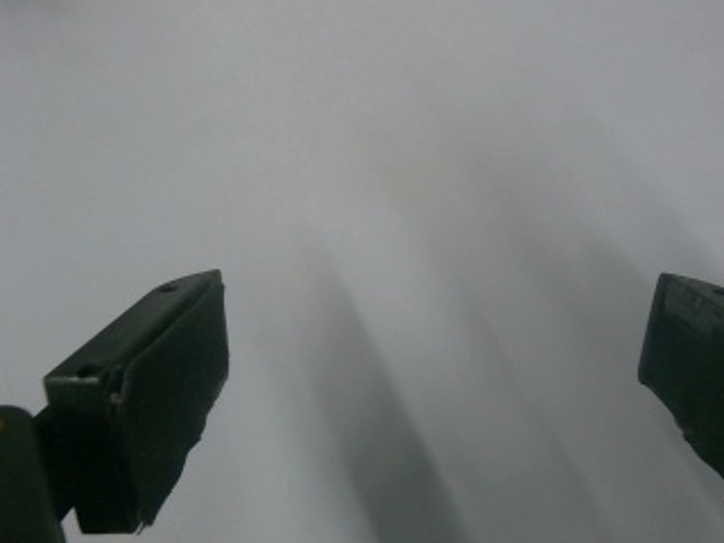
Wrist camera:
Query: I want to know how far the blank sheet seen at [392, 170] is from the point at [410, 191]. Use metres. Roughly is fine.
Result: Around 0.01 m.
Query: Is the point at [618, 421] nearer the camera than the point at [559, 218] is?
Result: Yes.
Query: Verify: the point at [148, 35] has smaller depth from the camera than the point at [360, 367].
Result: No.
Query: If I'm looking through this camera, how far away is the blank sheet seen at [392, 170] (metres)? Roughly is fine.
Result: Around 0.17 m.
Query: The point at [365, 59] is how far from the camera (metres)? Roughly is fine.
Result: Around 0.19 m.
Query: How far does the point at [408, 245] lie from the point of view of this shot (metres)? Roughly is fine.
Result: Around 0.16 m.
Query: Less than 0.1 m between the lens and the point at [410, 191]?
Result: No.
